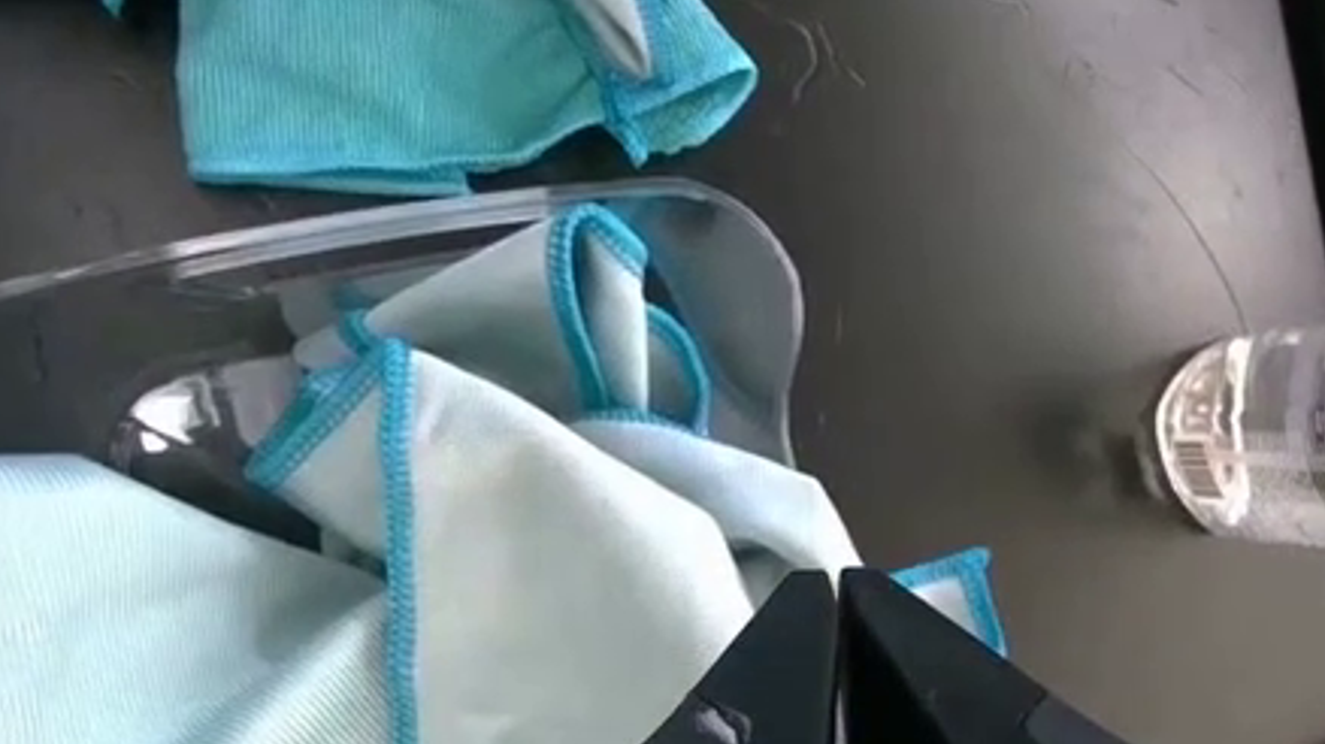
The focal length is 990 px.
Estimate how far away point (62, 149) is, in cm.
25.2
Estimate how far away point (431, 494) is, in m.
0.193
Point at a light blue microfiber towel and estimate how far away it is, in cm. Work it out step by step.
Pixel: (409, 49)
Edges: (179, 54), (745, 54)
Apparent span = 745 - 179 = 566 px
True span ~ 15.3 cm
Depth = focal length * true span / apparent span = 990 * 15.3 / 566 = 26.8 cm
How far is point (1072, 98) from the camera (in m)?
0.381
